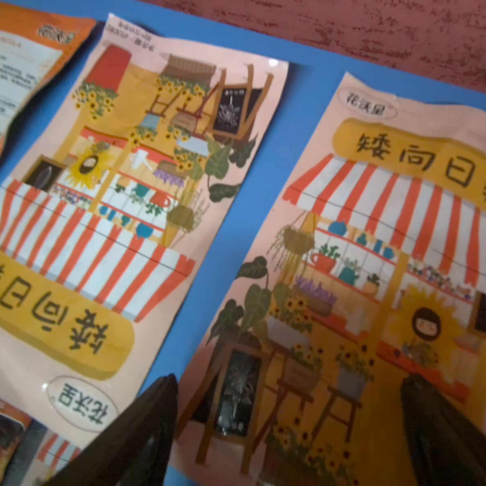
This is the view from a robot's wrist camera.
The gripper is lined up with the seed bag at column 426, row 261 once it moves 0.06m to the right and 0.03m up.
Counting only the direction the gripper points, the seed bag at column 426, row 261 is ahead of the jaw tips by 0.03m.
